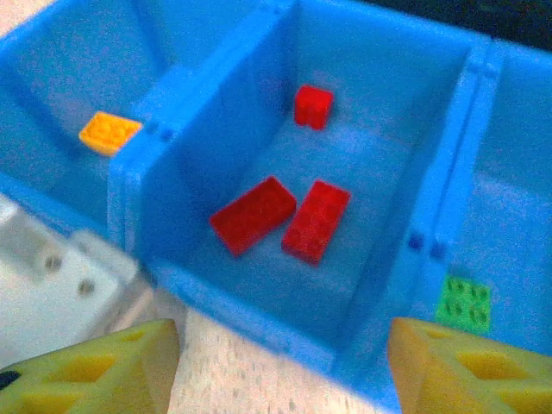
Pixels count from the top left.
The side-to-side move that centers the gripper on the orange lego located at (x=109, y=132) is 16 cm to the left.
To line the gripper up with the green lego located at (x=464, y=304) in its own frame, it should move 13 cm to the right and 9 cm down.
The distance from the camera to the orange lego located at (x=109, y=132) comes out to 31 cm.
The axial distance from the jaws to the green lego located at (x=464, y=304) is 11 cm.
